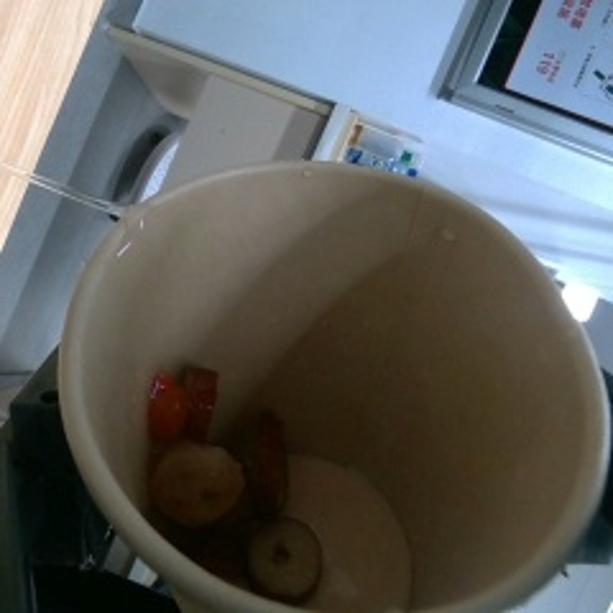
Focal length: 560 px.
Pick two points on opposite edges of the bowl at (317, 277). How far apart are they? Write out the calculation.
Actual size ≈ 6.9 cm
Edge pixels: (62, 388), (601, 383)
Size in the image = √((601 − 62)² + (388 − 383)²) = 539 px
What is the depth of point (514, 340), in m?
0.086
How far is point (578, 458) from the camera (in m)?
0.068
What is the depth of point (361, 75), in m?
1.413
